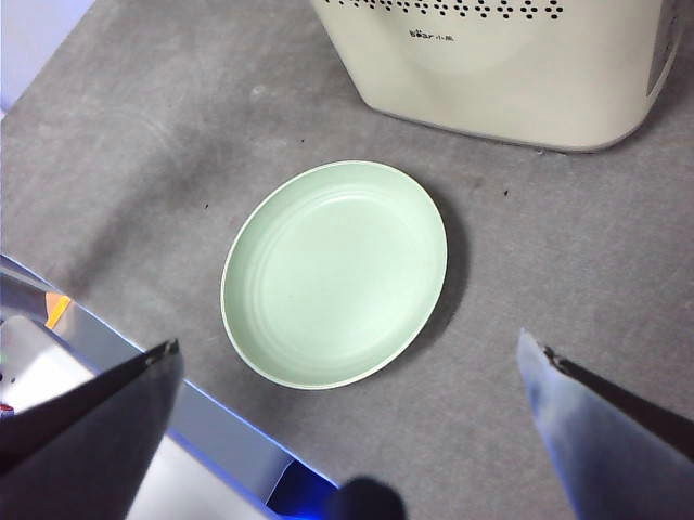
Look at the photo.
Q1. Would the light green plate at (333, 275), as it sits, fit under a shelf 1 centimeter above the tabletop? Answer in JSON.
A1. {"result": false}

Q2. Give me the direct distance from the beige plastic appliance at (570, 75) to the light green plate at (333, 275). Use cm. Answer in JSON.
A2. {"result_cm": 22}

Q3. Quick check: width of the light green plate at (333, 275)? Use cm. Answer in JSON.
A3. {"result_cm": 20}

